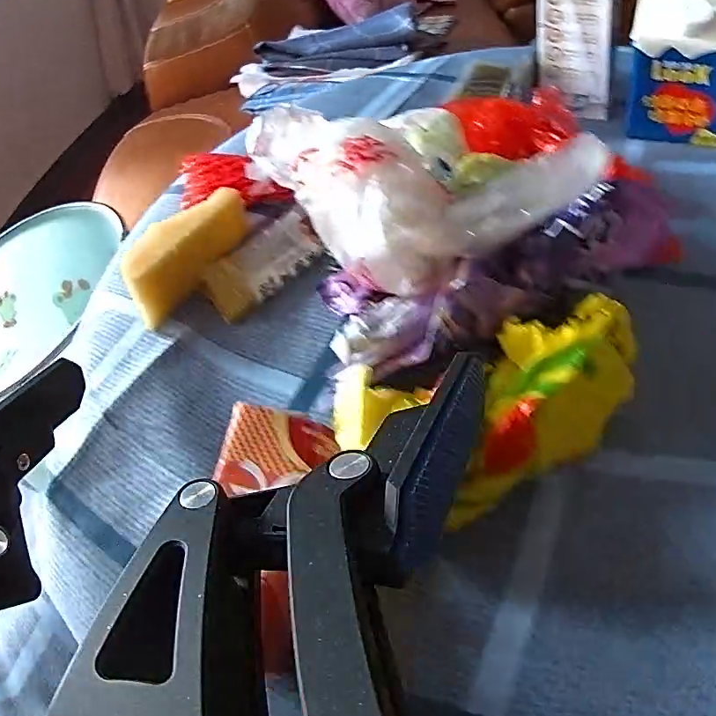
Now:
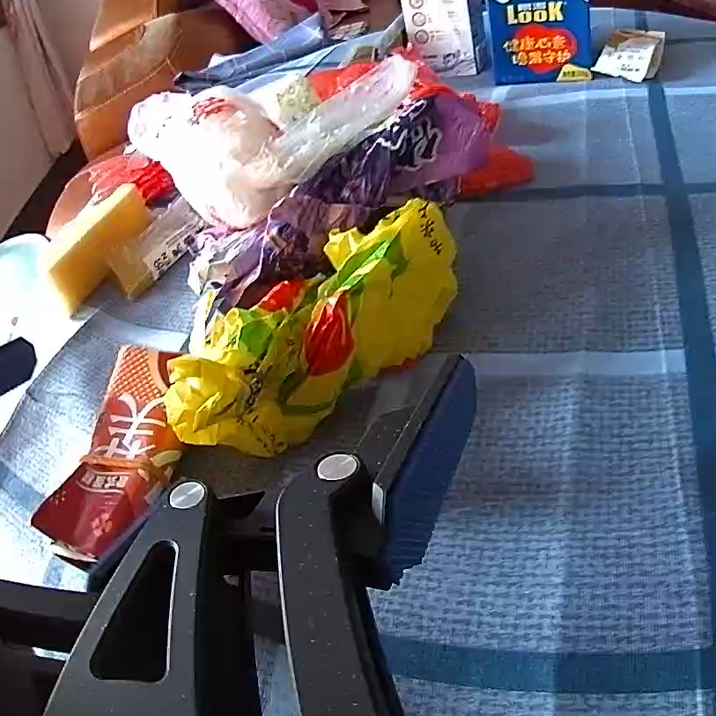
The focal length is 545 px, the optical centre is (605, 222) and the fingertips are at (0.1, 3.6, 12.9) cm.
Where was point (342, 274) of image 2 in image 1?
[528, 374]
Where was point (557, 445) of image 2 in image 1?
out of view
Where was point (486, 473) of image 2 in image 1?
[653, 576]
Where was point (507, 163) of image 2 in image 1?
[658, 241]
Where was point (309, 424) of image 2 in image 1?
[468, 517]
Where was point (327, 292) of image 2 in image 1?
[509, 390]
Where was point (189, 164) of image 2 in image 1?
[341, 212]
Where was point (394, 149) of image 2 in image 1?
[575, 232]
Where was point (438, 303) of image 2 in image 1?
[614, 406]
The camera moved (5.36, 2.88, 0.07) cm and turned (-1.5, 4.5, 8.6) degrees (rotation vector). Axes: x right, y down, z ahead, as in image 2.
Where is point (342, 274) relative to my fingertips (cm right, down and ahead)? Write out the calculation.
Match in image 1: (528, 374)
Lens distortion: too large to triangulate
Depth by eye ≈ 15.6 cm
Right of the camera ≈ -8.2 cm
Down from the camera ≈ 1.6 cm
From the fingertips = (right, down, depth) − fingertips = (-8.2, 1.6, 15.6) − (0.1, 3.6, 12.9) = (-8.3, -2.0, 2.7) cm
Between the fingers? no
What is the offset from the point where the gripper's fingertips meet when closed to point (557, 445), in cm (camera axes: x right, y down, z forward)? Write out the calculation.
Match in image 1: out of view, so can't triangulate
Depth by eye ≈ 14.6 cm
Right of the camera ≈ -1.4 cm
Down from the camera ≈ 6.4 cm
From the fingertips = (right, down, depth) − fingertips = (-1.4, 6.4, 14.6) − (0.1, 3.6, 12.9) = (-1.5, 2.8, 1.7) cm
Between the fingers? no
